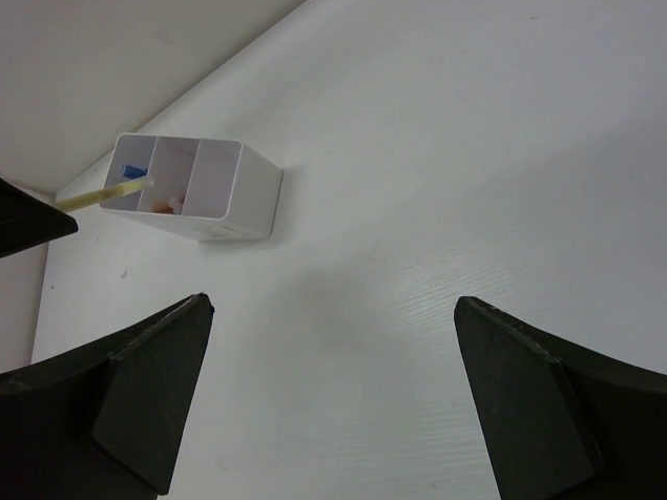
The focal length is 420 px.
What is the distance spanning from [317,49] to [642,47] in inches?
13.91

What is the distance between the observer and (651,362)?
26.0cm

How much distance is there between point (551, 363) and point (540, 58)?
0.361 m

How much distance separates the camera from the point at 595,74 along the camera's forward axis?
0.328 m

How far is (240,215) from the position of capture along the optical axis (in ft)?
1.457

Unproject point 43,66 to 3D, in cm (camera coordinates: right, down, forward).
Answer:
(-43.5, -27.5, 60.9)

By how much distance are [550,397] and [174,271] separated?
0.554 m

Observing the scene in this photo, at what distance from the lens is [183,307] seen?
0.420ft

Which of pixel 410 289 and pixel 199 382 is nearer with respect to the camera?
pixel 410 289

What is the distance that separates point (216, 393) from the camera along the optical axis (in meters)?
0.462

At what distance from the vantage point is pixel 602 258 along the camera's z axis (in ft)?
0.952

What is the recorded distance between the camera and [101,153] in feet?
2.636

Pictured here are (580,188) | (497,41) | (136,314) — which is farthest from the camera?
(136,314)

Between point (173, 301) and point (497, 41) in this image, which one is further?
point (173, 301)

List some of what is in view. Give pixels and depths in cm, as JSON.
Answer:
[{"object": "box", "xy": [223, 198], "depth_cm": 47.7}]

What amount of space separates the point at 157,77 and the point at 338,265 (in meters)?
0.483

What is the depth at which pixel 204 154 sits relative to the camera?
18.09 inches

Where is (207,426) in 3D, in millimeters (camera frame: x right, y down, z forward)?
(-140, 196, 456)
